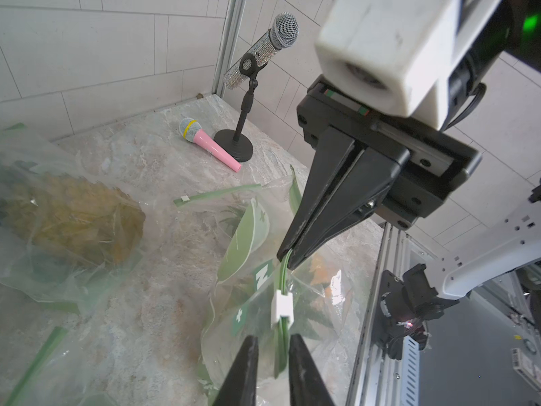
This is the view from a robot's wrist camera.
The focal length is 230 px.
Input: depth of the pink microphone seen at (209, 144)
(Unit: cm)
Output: The estimated depth of the pink microphone seen at (209, 144) from the camera is 57.0 cm.
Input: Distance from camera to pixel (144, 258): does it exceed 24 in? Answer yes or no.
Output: no
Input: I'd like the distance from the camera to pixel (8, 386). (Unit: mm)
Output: Pixel (8, 386) lies at roughly 243 mm from the camera.
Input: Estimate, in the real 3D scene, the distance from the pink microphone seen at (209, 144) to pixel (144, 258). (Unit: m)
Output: A straight line from the pink microphone seen at (209, 144) to pixel (144, 258) would be 0.300 m long.
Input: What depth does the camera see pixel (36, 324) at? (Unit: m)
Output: The estimated depth of pixel (36, 324) from the camera is 0.281 m.
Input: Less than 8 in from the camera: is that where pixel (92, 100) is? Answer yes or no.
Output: no
